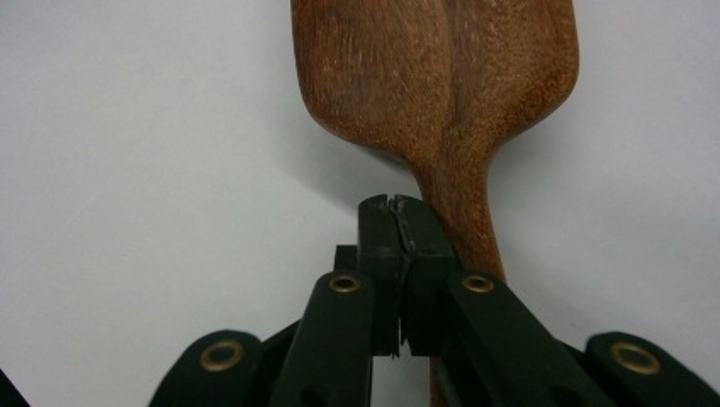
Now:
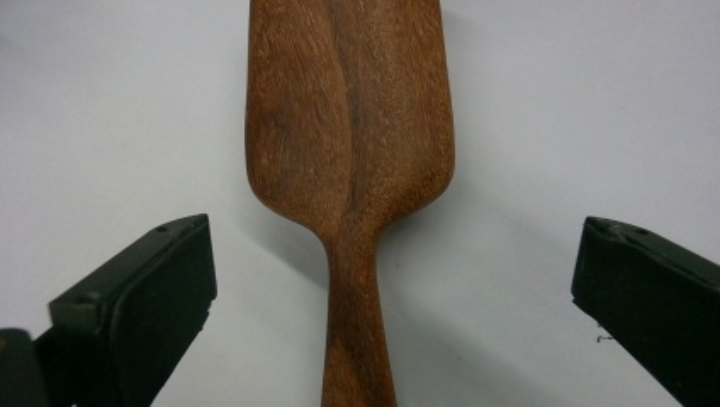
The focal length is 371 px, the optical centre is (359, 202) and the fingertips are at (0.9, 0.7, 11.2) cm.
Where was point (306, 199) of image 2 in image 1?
[391, 112]
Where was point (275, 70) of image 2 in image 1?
out of view
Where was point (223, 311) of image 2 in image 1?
[260, 263]
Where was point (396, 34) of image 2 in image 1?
out of view
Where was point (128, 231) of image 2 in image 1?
[145, 169]
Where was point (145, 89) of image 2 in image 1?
[165, 9]
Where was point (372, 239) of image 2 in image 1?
[483, 161]
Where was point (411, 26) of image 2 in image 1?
out of view
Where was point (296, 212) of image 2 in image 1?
[376, 133]
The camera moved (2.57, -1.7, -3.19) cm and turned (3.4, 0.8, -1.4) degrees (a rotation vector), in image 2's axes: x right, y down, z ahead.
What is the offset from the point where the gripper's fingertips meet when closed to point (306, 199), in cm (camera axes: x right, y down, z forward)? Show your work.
In image 1: (391, 112)
Lens distortion: small
Without the rotation = (391, 112) rotated by (-3.4, -0.8, 1.4) degrees = (387, 136)
Disparity in x = 387 - 306 = 81 px
Pixels from centre = 387 - 359 = 28 px
Depth = (focal length * move right - pixels from centre * move ahead) / disparity = (371 * 2.57 - 28 * (-3.19)) / 81 = (953.47 - (-89.32)) / 81 = 1042.79 / 81 = 12.9 cm
Right of the camera = (x - centre x) * depth / focal length = (306 - 359) * 12.9 / 371 = -1.8 cm
Down from the camera = (y - centre y) * depth / focal length = (199 - 202) * 12.9 / 371 = -0.1 cm
Offset = (right, down, depth) - fingertips = (-1.8, -0.1, 12.9) - (0.9, 0.7, 11.2) = (-2.7, -0.8, 1.7) cm
If I closed now, would that point be between the fingertips? no
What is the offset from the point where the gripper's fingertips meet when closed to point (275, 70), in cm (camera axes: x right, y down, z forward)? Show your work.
In image 1: out of view, so can't triangulate
Estimated depth ≈ 14.2 cm
Right of the camera = (x - centre x) * depth / focal length = (275 - 359) * 14.2 / 371 = -3.2 cm
Down from the camera = (y - centre y) * depth / focal length = (70 - 202) * 14.2 / 371 = -5.1 cm
Offset = (right, down, depth) - fingertips = (-3.2, -5.1, 14.2) - (0.9, 0.7, 11.2) = (-4.1, -5.8, 3.0) cm
If I closed now, would that point be between the fingertips? no
